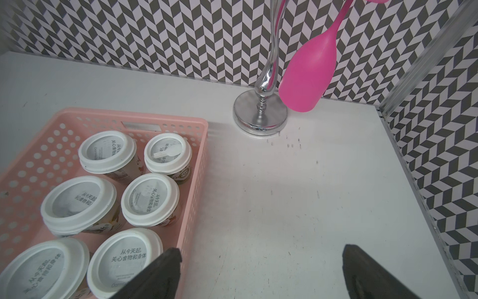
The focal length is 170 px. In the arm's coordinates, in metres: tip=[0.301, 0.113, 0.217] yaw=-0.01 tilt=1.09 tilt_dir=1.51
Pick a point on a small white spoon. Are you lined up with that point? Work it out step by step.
Small white spoon: at (173, 151)
Going straight down, the gripper lands at: (240, 274)
Gap right in the image: about -0.124 m
Gap up in the image: about 0.156 m
Image right, in the arm's axes = (cos(yaw), sin(yaw)) = (cos(-0.01), sin(-0.01)) = (1.000, -0.010)
Image up, in the arm's axes = (-sin(yaw), cos(yaw)) = (0.010, 1.000)
Move = gap right * image right + gap up * image up = -0.124 * (1.000, -0.010) + 0.156 * (0.010, 1.000) = (-0.122, 0.157) m
Goal = tip + move = (0.301, 0.113) + (-0.122, 0.157) = (0.179, 0.270) m
Length of the move = sqrt((-0.122)^2 + 0.157^2) = 0.199 m
Lined up (within 0.02 m)? 0.199 >= 0.02, so no
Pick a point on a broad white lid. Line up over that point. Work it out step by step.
Broad white lid: at (128, 251)
Going straight down, the gripper lands at: (240, 274)
Gap right in the image: about -0.141 m
Gap up in the image: about 0.016 m
Image right, in the arm's axes = (cos(yaw), sin(yaw)) = (cos(-0.01), sin(-0.01)) = (1.000, -0.010)
Image up, in the arm's axes = (-sin(yaw), cos(yaw)) = (0.010, 1.000)
Move = gap right * image right + gap up * image up = -0.141 * (1.000, -0.010) + 0.016 * (0.010, 1.000) = (-0.141, 0.017) m
Goal = tip + move = (0.301, 0.113) + (-0.141, 0.017) = (0.160, 0.130) m
Length of the move = sqrt((-0.141)^2 + 0.017^2) = 0.142 m
Lined up before moving (within 0.02 m)? 0.142 >= 0.02, so no
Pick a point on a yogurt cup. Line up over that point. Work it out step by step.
Yogurt cup: at (82, 206)
Going straight down, the gripper lands at: (240, 274)
Gap right in the image: about -0.220 m
Gap up in the image: about 0.065 m
Image right, in the arm's axes = (cos(yaw), sin(yaw)) = (cos(-0.01), sin(-0.01)) = (1.000, -0.010)
Image up, in the arm's axes = (-sin(yaw), cos(yaw)) = (0.010, 1.000)
Move = gap right * image right + gap up * image up = -0.220 * (1.000, -0.010) + 0.065 * (0.010, 1.000) = (-0.219, 0.067) m
Goal = tip + move = (0.301, 0.113) + (-0.219, 0.067) = (0.082, 0.180) m
Length of the move = sqrt((-0.219)^2 + 0.067^2) = 0.229 m
Lined up before moving (within 0.02 m)? 0.229 >= 0.02, so no
